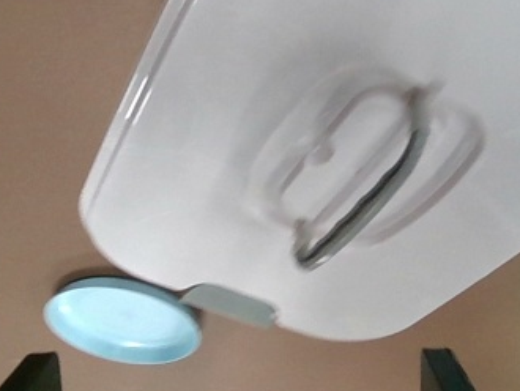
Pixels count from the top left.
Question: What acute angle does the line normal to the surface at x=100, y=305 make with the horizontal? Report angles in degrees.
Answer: 88 deg.

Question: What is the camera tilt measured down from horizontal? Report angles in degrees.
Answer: 40 deg.

